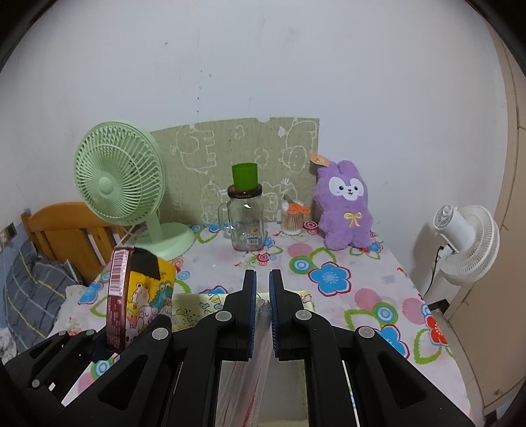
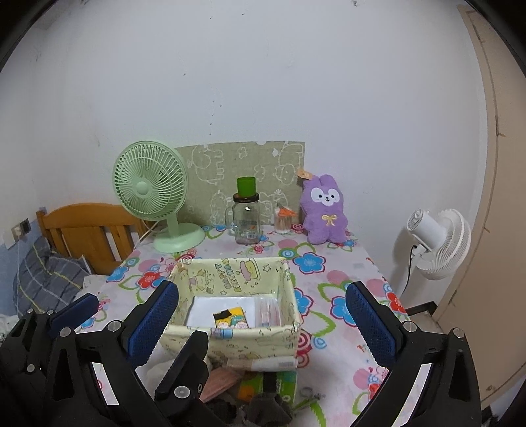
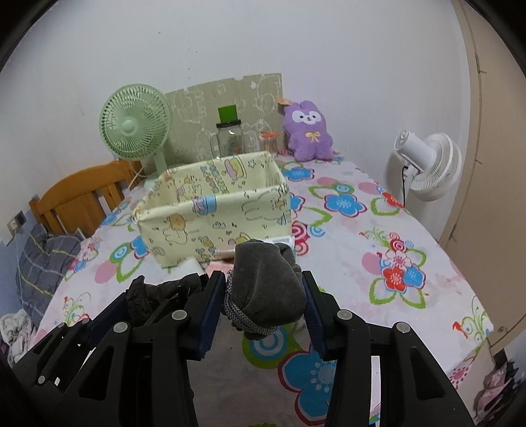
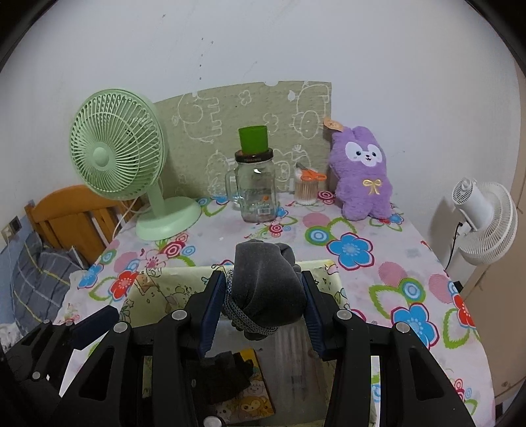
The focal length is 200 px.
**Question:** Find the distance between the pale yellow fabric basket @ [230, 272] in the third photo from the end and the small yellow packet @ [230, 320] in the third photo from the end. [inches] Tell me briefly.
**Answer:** roughly 3.4 inches

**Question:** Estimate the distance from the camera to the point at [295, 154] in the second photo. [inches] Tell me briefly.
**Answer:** 24.0 inches.

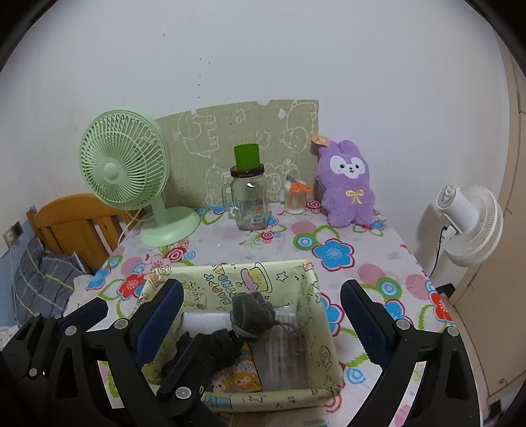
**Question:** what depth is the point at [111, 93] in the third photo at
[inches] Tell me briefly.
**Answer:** I'd say 18.5 inches.

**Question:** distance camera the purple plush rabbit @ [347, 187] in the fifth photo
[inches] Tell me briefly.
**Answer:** Around 16.4 inches.

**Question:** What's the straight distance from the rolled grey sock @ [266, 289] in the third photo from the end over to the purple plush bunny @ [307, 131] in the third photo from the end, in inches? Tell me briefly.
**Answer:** Straight line: 21.3 inches.

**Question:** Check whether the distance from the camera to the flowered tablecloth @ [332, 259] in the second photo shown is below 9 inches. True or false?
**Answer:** False

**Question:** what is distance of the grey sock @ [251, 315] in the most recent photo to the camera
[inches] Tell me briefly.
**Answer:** Close to 8.1 inches.

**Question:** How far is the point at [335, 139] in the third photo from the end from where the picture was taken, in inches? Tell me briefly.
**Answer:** 26.2 inches from the camera.

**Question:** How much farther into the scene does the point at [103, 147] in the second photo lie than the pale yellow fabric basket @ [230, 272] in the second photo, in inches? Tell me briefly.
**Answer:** The gap is 8.9 inches.

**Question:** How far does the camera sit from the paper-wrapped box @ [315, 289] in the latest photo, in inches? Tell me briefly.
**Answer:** It's 7.4 inches away.

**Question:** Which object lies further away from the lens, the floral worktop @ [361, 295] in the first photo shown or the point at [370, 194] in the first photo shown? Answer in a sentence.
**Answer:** The point at [370, 194] in the first photo shown is further.

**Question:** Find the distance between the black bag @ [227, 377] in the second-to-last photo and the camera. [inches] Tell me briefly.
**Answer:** The depth is 4.8 inches.

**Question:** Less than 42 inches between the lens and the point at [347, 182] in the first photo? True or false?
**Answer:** True

